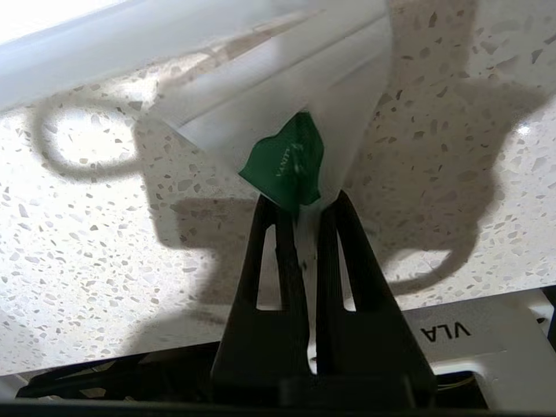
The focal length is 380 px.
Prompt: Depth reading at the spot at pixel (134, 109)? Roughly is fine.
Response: It's about 108 millimeters away.

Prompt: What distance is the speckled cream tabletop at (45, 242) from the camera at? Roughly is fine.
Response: About 140 millimeters from the camera.

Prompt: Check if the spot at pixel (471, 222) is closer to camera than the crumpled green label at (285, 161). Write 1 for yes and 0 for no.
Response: 0

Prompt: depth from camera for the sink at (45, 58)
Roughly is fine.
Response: Estimated at 99 millimeters.

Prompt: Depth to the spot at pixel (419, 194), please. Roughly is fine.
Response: The camera is 128 millimeters from the spot at pixel (419, 194).

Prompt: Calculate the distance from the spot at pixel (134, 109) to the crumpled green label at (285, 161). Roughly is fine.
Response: Around 46 millimeters, point to point.

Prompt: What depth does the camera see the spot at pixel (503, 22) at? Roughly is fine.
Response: Its depth is about 95 millimeters.

